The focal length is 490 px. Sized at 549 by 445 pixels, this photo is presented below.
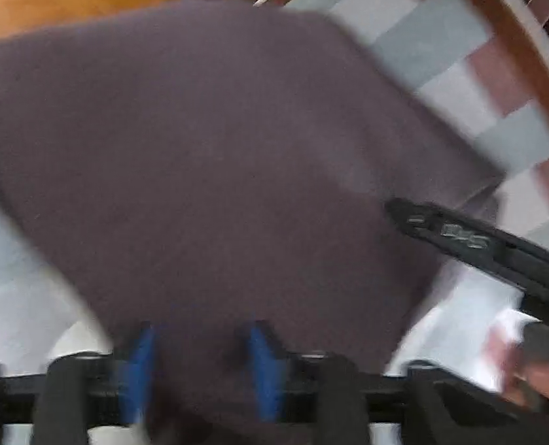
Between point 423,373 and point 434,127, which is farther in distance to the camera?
point 434,127

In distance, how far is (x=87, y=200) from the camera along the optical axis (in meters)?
0.191

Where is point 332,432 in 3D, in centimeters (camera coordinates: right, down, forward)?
(1.0, 3.4, 7.5)

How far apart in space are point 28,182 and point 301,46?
9.06 inches

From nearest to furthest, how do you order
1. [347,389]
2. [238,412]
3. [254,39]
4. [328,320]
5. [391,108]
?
[347,389] < [238,412] < [328,320] < [254,39] < [391,108]

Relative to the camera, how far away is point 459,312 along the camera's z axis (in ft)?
1.568

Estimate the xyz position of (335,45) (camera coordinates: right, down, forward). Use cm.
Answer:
(5.4, -14.8, 38.9)

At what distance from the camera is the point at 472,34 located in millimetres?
398

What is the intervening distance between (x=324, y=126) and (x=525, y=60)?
238 millimetres

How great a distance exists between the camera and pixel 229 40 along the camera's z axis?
0.288 metres

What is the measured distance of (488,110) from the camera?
16.66 inches

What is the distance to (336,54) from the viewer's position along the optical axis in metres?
0.376

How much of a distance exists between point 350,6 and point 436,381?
43.5 centimetres

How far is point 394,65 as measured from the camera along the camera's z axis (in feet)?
1.466

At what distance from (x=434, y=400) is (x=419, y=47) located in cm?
41.3

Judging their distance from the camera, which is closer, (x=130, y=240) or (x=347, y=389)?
(x=347, y=389)

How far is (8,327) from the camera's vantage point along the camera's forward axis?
0.225 m
